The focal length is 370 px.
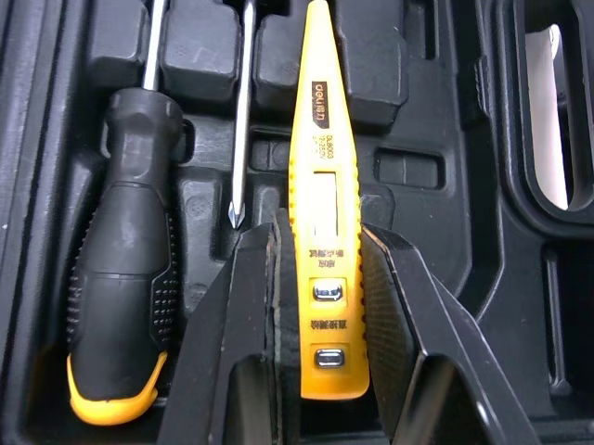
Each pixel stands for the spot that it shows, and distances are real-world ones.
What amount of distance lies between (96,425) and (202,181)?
0.219 ft

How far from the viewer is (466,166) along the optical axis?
0.417ft

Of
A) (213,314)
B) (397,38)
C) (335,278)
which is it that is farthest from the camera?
(397,38)

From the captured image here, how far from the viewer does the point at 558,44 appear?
144 millimetres

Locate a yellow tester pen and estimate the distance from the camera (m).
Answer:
(325, 167), 0.095 m

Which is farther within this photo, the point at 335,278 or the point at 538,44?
the point at 538,44

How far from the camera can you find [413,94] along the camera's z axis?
0.126 m

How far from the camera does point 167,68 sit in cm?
10.2

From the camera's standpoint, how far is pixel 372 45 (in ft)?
0.381

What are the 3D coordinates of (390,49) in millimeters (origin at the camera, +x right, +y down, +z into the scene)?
(30, -56, 118)

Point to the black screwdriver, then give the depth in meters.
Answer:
(129,277), 0.088 meters

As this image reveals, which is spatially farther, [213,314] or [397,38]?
[397,38]

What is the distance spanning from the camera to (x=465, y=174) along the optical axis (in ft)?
0.416

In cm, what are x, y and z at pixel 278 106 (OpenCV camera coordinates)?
(-0.6, -3.5, 11.2)

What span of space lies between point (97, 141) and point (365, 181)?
79 millimetres

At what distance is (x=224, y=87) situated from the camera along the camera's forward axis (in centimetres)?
10.8

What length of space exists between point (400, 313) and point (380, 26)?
9.7cm

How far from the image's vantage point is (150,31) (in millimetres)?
102

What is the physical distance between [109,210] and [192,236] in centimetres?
2.2
